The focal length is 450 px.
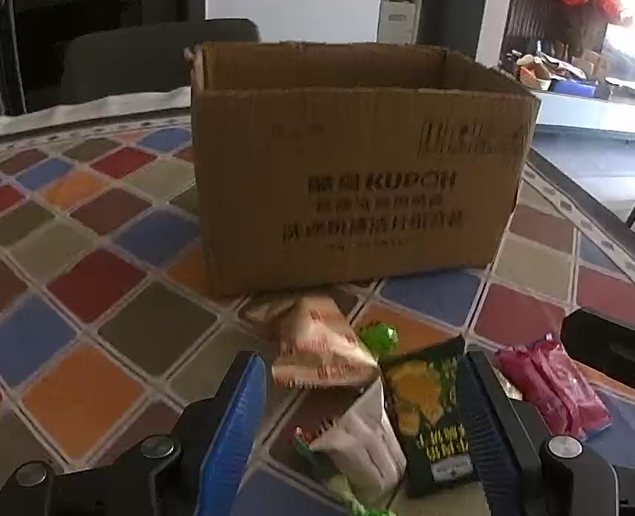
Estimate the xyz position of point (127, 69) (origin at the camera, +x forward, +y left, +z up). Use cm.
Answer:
(69.0, 33.9, 32.4)

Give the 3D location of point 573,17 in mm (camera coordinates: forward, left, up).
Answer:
(2159, -1548, 1494)

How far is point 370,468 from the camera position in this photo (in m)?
0.195

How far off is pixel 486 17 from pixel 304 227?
2.809 meters

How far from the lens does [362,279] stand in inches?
13.51

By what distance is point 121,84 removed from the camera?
692mm

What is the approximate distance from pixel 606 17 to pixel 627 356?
2916mm

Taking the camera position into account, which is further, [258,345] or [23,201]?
[23,201]

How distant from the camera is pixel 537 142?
8.073ft

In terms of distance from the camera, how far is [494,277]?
0.354m

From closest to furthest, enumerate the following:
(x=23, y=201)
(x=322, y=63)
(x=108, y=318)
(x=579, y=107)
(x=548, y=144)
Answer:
(x=108, y=318), (x=322, y=63), (x=23, y=201), (x=579, y=107), (x=548, y=144)

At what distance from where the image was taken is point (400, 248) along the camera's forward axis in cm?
32.2

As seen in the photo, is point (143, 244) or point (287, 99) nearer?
point (287, 99)

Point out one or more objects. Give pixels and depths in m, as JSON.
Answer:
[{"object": "beige packet", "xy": [318, 346], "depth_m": 0.248}, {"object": "dark green chip bag", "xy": [432, 423], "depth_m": 0.223}, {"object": "pink packet", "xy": [556, 390], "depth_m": 0.243}, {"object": "white packet", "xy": [370, 445], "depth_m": 0.197}, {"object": "open cardboard box", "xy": [366, 167], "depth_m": 0.271}, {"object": "colourful tablecloth", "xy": [0, 320], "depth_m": 0.290}]

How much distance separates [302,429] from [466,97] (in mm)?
220

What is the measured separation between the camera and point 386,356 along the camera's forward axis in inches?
10.94

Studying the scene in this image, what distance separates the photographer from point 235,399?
0.099 meters

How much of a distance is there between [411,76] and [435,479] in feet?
1.093
